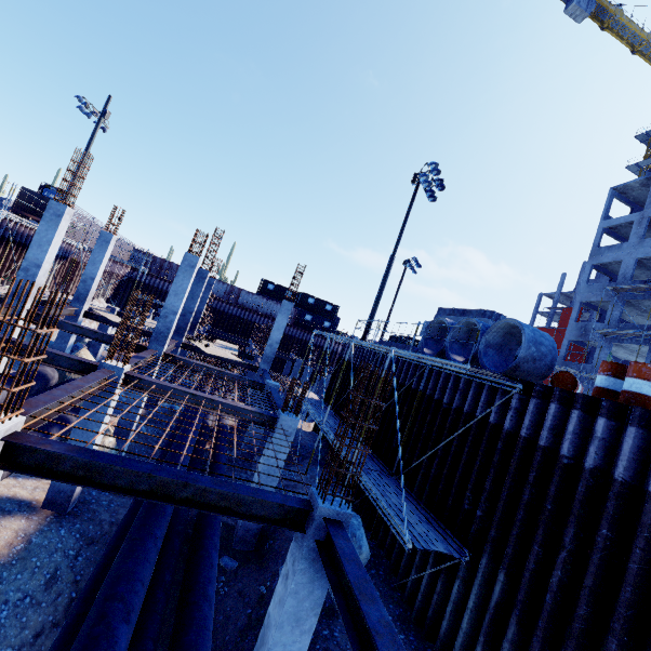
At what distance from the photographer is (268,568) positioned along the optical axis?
31.1 ft

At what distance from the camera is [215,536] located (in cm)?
851

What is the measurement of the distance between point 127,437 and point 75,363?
5.94 metres

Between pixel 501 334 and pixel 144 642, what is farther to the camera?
pixel 501 334

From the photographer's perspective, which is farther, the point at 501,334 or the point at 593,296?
the point at 593,296

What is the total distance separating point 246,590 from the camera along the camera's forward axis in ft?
29.6

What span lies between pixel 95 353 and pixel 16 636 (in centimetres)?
1867

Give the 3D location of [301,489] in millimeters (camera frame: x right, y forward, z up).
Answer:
(-941, 13734, -6410)

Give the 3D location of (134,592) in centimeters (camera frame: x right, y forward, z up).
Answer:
(-295, 549, -412)

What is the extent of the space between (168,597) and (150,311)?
96.9ft

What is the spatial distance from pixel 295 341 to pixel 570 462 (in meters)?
39.8

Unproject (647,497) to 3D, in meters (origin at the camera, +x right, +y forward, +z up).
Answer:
(4.91, 5.27, -2.63)

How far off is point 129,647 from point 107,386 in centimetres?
556

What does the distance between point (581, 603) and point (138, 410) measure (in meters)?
14.3

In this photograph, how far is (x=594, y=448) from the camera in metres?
6.20

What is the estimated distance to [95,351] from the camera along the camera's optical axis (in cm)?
2241

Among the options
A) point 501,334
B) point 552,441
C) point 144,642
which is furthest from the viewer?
point 501,334

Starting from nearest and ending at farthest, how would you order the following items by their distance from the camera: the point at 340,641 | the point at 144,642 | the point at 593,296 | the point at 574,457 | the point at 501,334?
the point at 144,642 → the point at 574,457 → the point at 340,641 → the point at 501,334 → the point at 593,296

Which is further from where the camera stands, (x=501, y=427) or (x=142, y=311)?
(x=142, y=311)

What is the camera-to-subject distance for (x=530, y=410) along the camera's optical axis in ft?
25.2

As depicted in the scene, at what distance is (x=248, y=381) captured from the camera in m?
15.2

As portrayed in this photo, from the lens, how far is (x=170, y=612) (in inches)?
325

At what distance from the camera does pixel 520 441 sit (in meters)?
7.64
